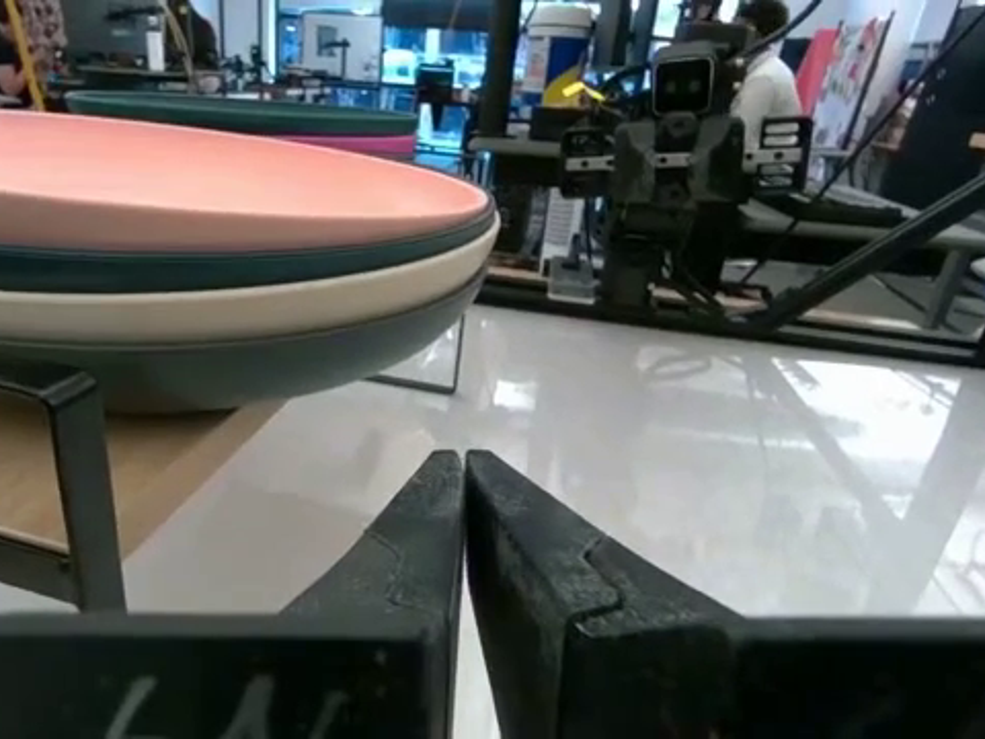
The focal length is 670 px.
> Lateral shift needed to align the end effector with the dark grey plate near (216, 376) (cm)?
left 4.8
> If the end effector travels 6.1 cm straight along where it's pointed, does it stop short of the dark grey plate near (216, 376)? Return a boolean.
False
